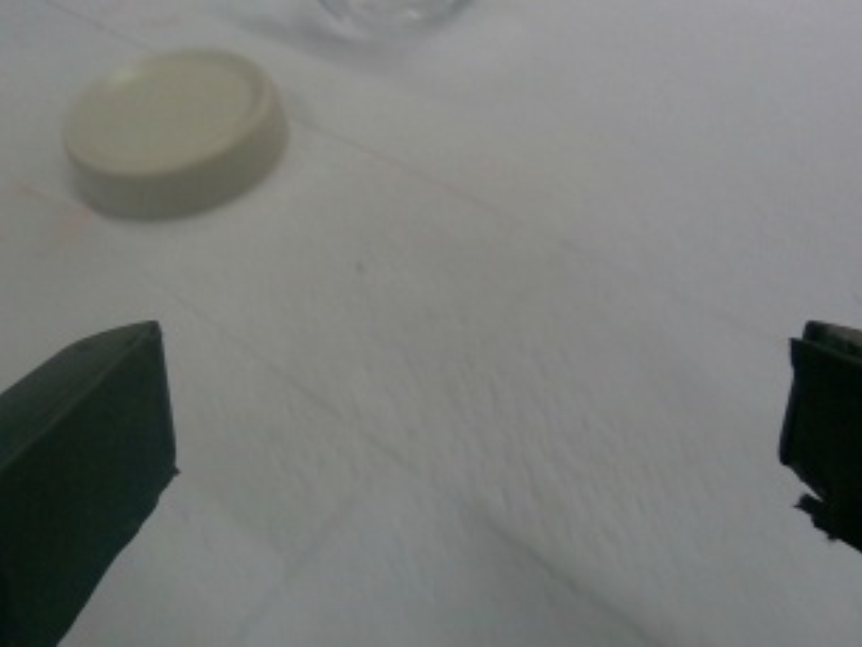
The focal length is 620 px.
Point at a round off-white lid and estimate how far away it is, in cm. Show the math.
Position in the image: (174, 129)
Endpoints: (74, 164), (277, 102)
Size in pixels = sqrt((277 - 74)^2 + (164 - 102)^2) = 212 px
Actual size ≈ 7.7 cm
Depth = focal length * actual size / size in pixels = 620 * 7.7 / 212 = 22.5 cm
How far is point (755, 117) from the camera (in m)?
0.240
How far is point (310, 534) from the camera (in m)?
0.154
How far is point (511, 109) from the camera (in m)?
0.254
